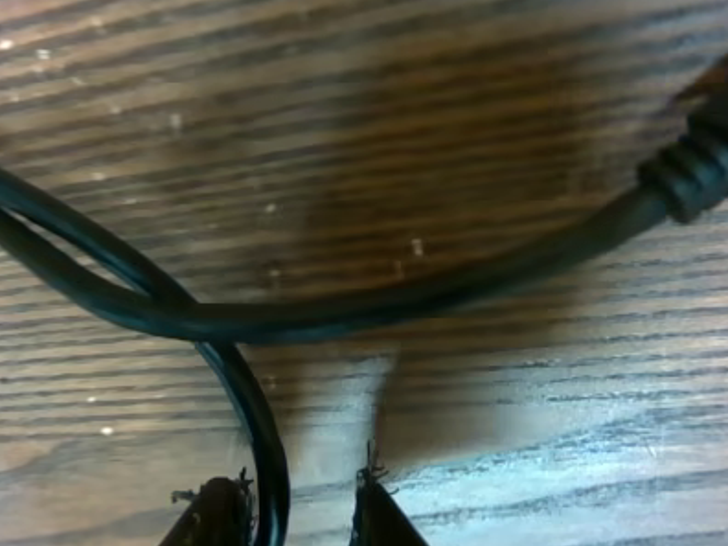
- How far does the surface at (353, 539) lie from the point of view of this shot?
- Close to 10.6 centimeters.
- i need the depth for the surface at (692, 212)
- I'd estimate 7.5 centimeters.
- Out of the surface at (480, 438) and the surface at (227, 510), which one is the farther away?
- I'd go with the surface at (480, 438).
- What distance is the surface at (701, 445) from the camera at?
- It's roughly 9.4 centimeters from the lens.
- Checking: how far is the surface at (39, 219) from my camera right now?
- It's roughly 9.0 centimeters from the lens.
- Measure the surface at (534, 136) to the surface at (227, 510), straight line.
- Estimated: 6.4 centimeters.
